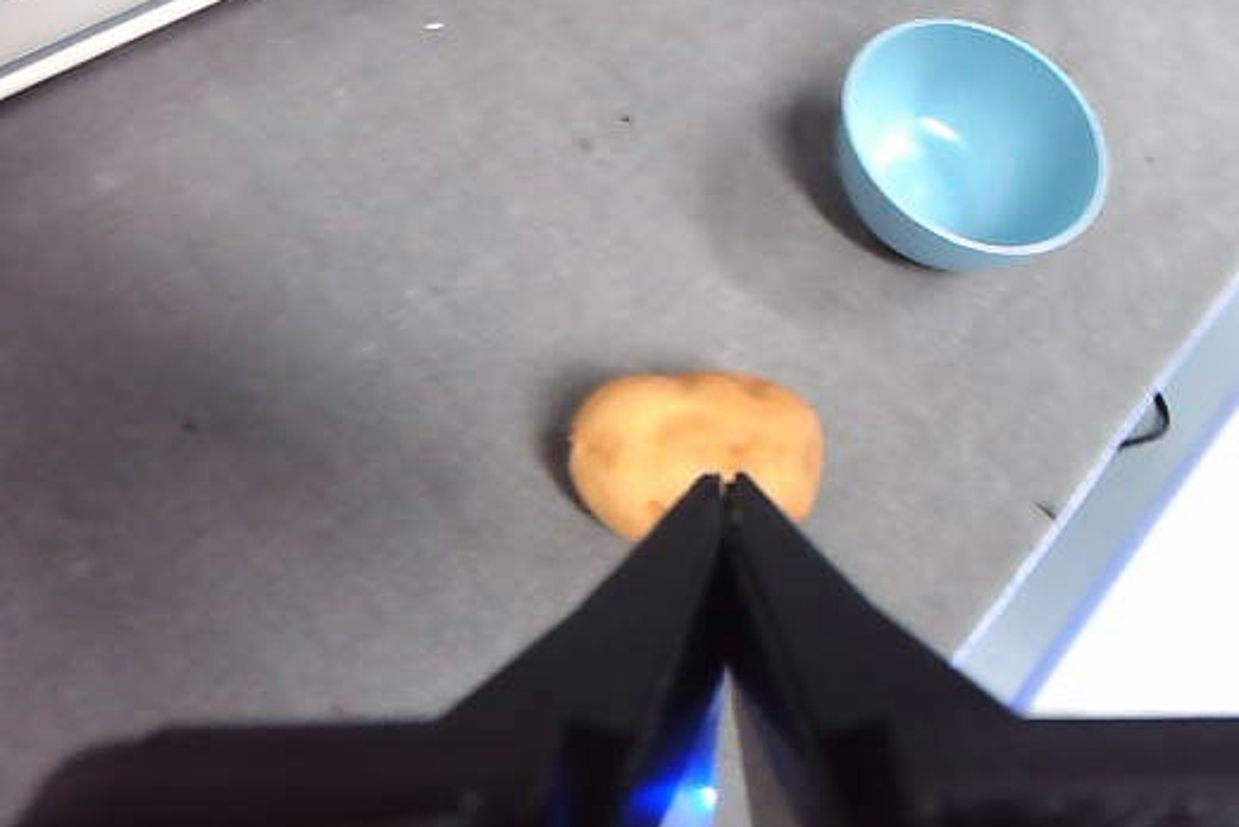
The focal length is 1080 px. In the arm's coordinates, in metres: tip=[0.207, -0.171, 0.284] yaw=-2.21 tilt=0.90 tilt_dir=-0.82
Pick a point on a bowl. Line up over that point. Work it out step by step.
Bowl: pixel (970, 144)
Going straight down, the gripper lands at: (550, 796)
Gap right in the image ≈ 0.179 m
Gap up in the image ≈ 0.285 m
Image right, in the arm's axes = (cos(yaw), sin(yaw)) = (cos(-2.21), sin(-2.21)) = (-0.597, -0.803)
Image up, in the arm's axes = (-sin(yaw), cos(yaw)) = (0.803, -0.597)
Move = gap right · image right + gap up · image up = 0.179 · (-0.597, -0.803) + 0.285 · (0.803, -0.597) = (0.122, -0.314) m
New position = tip + move = (0.207, -0.171) + (0.122, -0.314) = (0.329, -0.485) m
Length of the move = √(0.122² + (-0.314)²) = 0.337 m
Lined up before moving (within 0.02 m)? 0.337 ≥ 0.02, so no
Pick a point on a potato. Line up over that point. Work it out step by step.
Potato: pixel (694, 446)
Going straight down, the gripper lands at: (550, 796)
Gap right in the image ≈ 0.038 m
Gap up in the image ≈ 0.106 m
Image right, in the arm's axes = (cos(yaw), sin(yaw)) = (cos(-2.21), sin(-2.21)) = (-0.597, -0.803)
Image up, in the arm's axes = (-sin(yaw), cos(yaw)) = (0.803, -0.597)
Move = gap right · image right + gap up · image up = 0.038 · (-0.597, -0.803) + 0.106 · (0.803, -0.597) = (0.062, -0.094) m
New position = tip + move = (0.207, -0.171) + (0.062, -0.094) = (0.269, -0.265) m
Length of the move = √(0.062² + (-0.094)²) = 0.113 m
Lined up before moving (within 0.02 m)? 0.113 ≥ 0.02, so no
